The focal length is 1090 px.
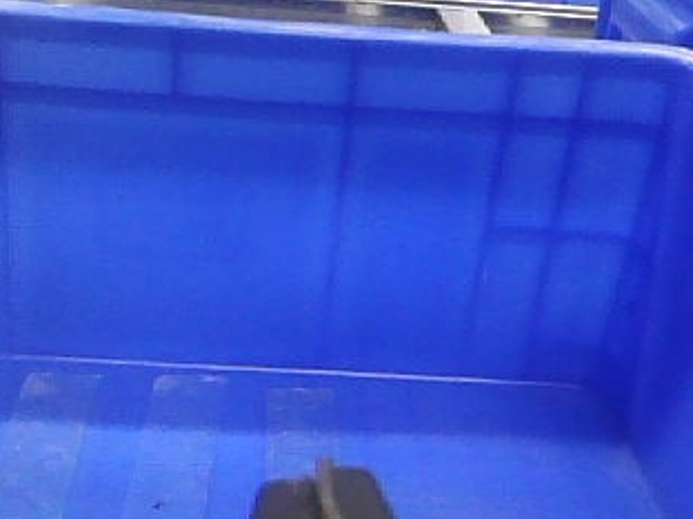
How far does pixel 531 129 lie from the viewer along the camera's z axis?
448 millimetres

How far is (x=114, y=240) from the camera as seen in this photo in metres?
0.454

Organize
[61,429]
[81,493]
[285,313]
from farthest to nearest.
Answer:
[285,313] → [61,429] → [81,493]

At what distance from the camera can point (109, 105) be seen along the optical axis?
428mm

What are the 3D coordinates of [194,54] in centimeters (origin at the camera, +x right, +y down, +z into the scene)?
(-5.9, -8.0, 42.2)

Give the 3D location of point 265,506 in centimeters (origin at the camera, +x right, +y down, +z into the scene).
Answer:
(-0.8, 2.4, 10.4)

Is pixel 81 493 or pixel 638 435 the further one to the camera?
pixel 638 435

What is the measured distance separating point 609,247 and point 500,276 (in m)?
0.047

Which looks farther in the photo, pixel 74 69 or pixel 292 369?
pixel 292 369

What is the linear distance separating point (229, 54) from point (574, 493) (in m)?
0.220

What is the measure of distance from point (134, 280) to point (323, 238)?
0.083 metres

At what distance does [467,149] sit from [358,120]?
0.047 metres

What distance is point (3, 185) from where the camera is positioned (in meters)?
0.440

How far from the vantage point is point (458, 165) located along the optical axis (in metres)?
0.452

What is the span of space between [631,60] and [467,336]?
0.137m

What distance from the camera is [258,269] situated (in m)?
0.466

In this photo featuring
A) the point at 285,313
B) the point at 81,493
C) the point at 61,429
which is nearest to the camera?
the point at 81,493

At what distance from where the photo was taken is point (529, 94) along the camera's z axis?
44.1 centimetres

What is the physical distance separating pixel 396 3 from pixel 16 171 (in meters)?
0.745

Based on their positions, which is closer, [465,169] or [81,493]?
[81,493]

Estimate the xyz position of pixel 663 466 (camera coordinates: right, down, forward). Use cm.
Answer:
(12.4, 8.1, 43.6)

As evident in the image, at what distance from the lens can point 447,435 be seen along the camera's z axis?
0.465 m

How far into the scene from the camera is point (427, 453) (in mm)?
453
